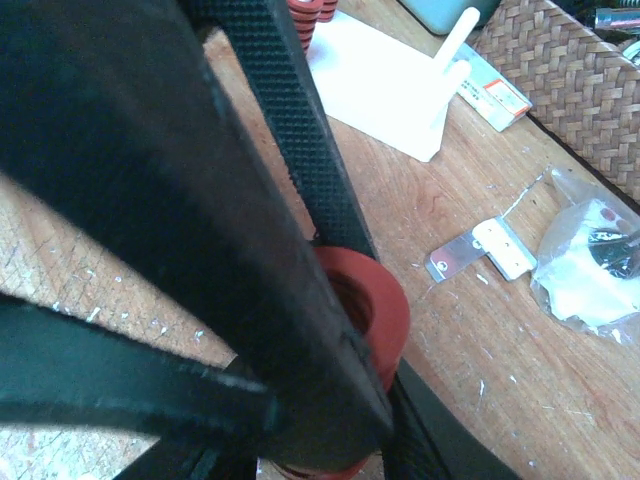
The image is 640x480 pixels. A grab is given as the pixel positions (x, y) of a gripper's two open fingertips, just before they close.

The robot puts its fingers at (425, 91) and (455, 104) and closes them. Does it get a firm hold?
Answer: Yes

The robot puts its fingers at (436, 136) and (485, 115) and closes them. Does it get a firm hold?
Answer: No

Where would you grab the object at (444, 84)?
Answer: [[420, 91], [458, 100]]

